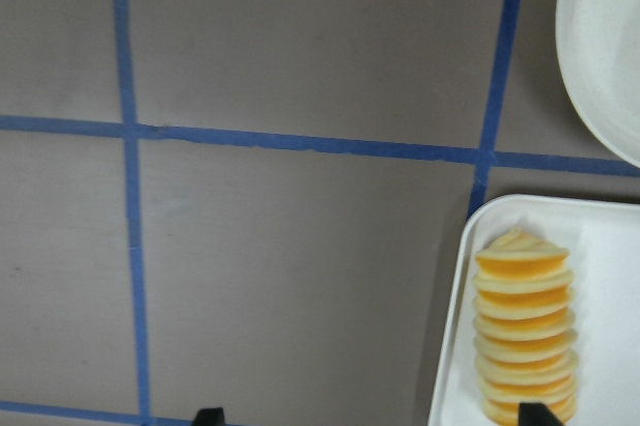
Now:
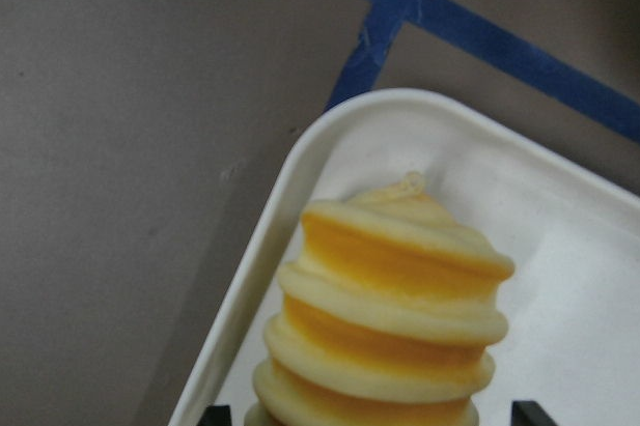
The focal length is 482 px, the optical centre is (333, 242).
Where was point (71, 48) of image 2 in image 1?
[363, 222]
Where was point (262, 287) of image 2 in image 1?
[463, 288]
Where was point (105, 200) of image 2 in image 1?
[389, 273]
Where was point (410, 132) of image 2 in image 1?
[507, 208]
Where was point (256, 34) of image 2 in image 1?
[433, 193]
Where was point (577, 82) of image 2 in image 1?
[574, 162]
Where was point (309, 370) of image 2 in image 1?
[500, 315]
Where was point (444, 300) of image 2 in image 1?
[543, 275]
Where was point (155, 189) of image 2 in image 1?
[407, 263]
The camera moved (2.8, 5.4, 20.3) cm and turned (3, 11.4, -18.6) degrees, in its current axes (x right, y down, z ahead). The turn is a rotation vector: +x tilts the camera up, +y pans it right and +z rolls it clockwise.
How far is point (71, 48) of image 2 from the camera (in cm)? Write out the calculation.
Match in image 1: (363, 222)
Lens distortion: small
With the camera's turn undone = (363, 222) rotated by (-3, -11.4, 18.6) degrees = (269, 242)
Disparity in x = 269 − 71 = 198 px
Pixels from centre = 269 − 333 = -64 px
Depth = (focal length × move right − pixels from centre × move ahead) / disparity = (482 × 2.8 − (-64) × 20.3) / 198 = (1349.6 − (-1299.2)) / 198 = 2648.8 / 198 = 13.4 cm
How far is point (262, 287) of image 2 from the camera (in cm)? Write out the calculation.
Match in image 1: (463, 288)
Lens distortion: small
With the camera's turn undone = (463, 288) rotated by (-3, -11.4, 18.6) degrees = (342, 335)
Disparity in x = 342 − 262 = 80 px
Pixels from centre = 342 − 333 = 9 px
Depth = (focal length × move right − pixels from centre × move ahead) / disparity = (482 × 2.8 − 9 × 20.3) / 80 = (1349.6 − 182.7) / 80 = 1166.9 / 80 = 14.6 cm
